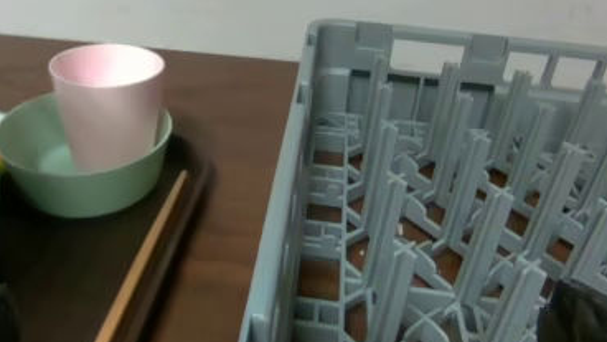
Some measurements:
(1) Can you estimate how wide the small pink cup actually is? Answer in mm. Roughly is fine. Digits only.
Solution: 65
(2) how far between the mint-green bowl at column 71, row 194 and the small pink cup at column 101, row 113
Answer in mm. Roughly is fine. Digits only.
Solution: 54
